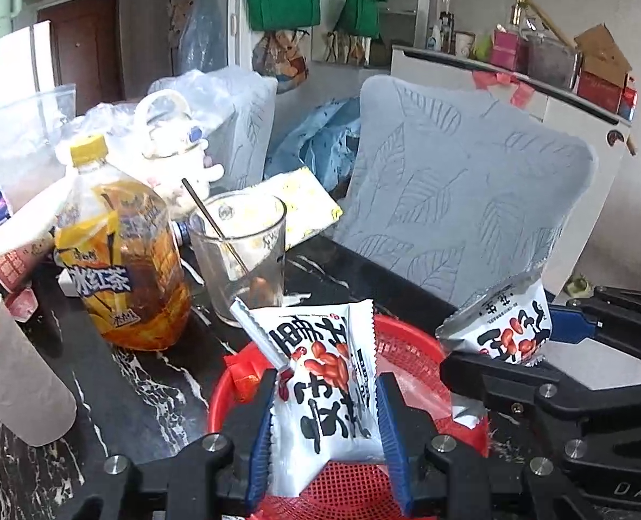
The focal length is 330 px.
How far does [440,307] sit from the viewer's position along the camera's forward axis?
348 mm

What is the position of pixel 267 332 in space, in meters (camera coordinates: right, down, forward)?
(-0.018, 0.024, 0.108)

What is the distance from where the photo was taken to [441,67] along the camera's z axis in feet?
4.22

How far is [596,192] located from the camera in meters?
1.06

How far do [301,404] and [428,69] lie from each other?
5.401 ft

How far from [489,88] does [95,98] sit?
11.731ft

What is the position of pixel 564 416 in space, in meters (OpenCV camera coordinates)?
(0.075, 0.046, 0.073)

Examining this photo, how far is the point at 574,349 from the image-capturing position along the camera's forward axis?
3.901 feet

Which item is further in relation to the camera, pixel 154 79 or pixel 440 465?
pixel 154 79

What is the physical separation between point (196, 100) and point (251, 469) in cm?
60.2

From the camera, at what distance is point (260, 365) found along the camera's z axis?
8.36 inches

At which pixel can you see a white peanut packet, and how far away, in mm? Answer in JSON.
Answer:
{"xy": [322, 389], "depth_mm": 93}

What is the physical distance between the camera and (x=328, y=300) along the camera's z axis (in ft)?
1.15

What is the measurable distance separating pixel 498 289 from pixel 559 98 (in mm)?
1447

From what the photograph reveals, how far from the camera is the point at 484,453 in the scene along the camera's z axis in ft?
0.53

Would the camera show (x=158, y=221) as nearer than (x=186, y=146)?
Yes

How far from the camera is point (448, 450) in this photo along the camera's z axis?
0.224ft

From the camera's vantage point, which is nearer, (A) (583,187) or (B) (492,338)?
(B) (492,338)

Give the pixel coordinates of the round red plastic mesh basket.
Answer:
[355,503]
